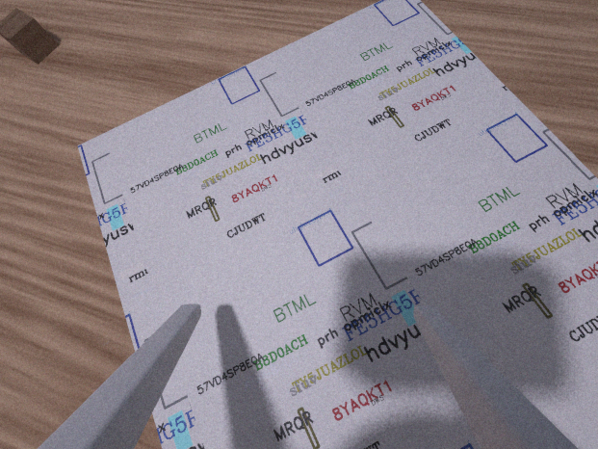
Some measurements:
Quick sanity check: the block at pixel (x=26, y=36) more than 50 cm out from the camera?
No.
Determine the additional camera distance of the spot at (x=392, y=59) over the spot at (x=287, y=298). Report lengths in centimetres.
3.5 cm.
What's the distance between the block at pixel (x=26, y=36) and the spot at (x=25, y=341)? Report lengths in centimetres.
17.5 cm.
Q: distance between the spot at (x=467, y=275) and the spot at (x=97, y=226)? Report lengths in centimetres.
17.2 cm.
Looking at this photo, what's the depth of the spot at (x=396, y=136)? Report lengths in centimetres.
15.4 cm.
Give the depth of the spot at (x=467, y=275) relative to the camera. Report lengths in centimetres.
12.9 cm.
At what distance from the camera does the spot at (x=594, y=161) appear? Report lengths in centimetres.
13.9 cm.
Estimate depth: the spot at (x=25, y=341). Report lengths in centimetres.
14.1 cm.
